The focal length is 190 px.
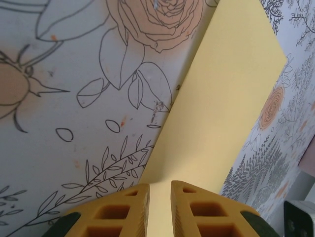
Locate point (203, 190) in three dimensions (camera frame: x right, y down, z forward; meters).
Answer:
(0.020, 0.029, 0.079)

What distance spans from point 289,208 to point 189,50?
7.59 inches

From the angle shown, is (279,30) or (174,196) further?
(279,30)

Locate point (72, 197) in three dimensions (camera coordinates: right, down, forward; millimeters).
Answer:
(-29, 28, 67)

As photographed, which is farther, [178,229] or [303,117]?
[303,117]

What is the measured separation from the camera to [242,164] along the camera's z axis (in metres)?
0.174

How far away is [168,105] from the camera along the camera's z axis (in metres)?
0.080

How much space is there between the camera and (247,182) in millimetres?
209

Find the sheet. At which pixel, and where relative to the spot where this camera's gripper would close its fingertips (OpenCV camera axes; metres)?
(221, 113), offset (0.036, -0.038, 0.017)

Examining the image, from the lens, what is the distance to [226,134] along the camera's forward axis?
125 millimetres

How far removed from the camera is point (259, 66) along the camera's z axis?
12.0 cm

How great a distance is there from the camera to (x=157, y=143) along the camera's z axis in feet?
0.280

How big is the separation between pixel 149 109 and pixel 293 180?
1.830 feet

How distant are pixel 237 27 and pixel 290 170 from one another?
417 mm

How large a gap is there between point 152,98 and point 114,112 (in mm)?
16

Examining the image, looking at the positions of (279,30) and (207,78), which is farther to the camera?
(279,30)

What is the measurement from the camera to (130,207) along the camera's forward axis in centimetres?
6.8

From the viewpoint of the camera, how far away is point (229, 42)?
90 millimetres
